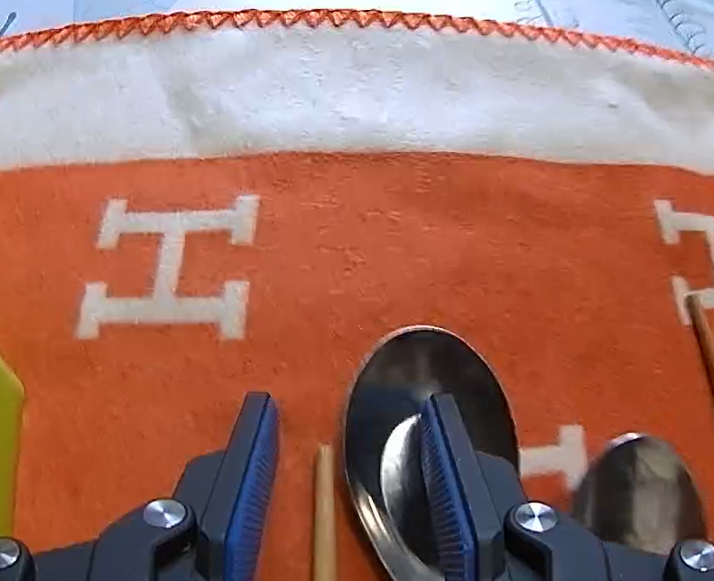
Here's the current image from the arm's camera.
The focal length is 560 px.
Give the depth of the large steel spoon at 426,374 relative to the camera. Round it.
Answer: It's 13cm away.
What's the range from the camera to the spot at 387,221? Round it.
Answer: Roughly 16cm from the viewpoint.
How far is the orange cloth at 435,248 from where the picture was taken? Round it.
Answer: Somewhere near 15cm.
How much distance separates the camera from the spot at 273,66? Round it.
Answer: 18cm from the camera.
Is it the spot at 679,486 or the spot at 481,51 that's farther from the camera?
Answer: The spot at 481,51 is farther.
